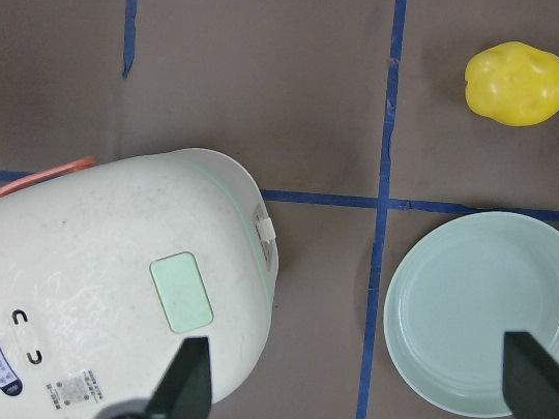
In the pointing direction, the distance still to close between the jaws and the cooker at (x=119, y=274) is 11.1 centimeters.
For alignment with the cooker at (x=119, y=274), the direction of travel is left.
